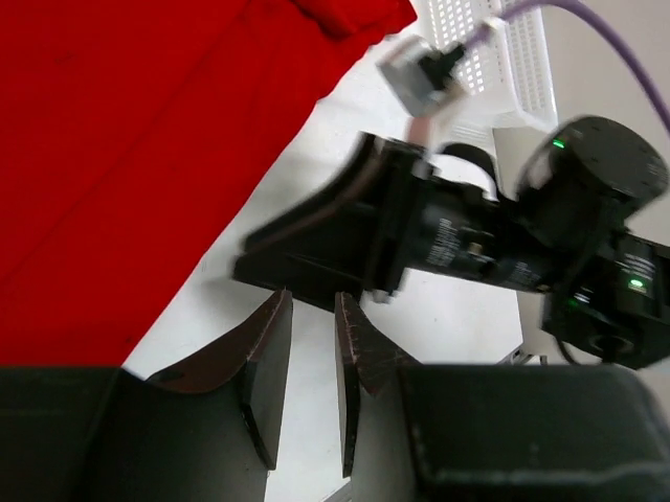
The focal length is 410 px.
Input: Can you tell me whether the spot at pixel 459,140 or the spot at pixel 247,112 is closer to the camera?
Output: The spot at pixel 247,112
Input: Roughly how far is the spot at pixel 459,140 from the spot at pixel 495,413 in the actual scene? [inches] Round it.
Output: 26 inches
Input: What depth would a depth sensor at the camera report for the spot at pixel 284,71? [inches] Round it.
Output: 14 inches
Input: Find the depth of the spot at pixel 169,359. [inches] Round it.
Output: 10 inches
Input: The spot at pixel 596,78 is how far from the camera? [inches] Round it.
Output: 27 inches
